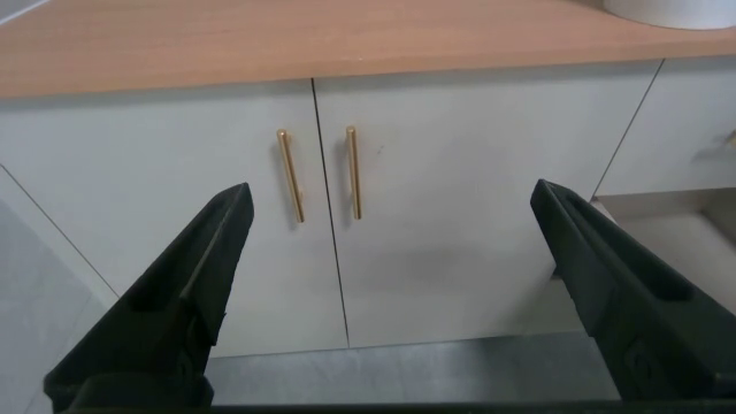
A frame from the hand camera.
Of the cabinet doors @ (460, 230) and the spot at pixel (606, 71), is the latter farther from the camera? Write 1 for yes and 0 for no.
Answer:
0
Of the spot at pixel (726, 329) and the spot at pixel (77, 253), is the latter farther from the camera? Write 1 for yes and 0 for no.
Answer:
1
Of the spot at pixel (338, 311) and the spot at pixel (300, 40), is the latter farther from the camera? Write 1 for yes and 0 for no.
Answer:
0
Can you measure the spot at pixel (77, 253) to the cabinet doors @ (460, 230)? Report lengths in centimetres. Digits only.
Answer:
58.0
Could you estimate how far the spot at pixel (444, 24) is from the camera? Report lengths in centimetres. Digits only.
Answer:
46.6
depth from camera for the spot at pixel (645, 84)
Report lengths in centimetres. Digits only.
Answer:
44.4
